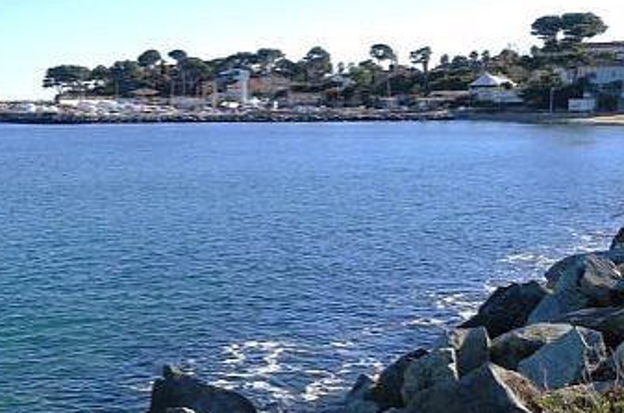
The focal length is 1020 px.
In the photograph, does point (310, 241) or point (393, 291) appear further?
point (310, 241)

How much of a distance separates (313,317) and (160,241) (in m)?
11.5

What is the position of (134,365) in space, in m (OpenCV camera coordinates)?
(-3.11, 2.78, 17.69)

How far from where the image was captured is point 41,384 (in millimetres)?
16343

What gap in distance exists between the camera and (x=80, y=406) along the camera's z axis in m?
15.3

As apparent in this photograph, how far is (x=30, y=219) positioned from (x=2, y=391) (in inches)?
880

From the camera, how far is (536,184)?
53.6m

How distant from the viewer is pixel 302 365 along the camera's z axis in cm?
1801

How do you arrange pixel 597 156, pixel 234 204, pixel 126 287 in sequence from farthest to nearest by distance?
1. pixel 597 156
2. pixel 234 204
3. pixel 126 287

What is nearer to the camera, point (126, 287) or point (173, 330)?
point (173, 330)

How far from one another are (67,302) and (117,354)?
4.60m

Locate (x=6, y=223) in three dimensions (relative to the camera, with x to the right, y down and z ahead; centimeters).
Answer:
(-1106, 62, 3613)

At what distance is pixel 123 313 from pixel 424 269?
969 cm

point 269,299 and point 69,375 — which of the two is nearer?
point 69,375

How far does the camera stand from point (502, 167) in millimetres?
64017

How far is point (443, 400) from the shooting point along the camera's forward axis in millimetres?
8035

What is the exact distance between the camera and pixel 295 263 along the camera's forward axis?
2824 cm

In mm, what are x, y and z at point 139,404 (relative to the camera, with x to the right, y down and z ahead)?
(-2645, 3038, 15576)

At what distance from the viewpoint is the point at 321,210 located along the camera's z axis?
4148 centimetres

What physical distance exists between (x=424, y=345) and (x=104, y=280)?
30.6 feet

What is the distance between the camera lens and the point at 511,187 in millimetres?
51496

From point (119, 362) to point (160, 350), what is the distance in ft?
3.25

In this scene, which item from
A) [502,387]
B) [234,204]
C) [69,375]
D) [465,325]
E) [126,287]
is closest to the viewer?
[502,387]
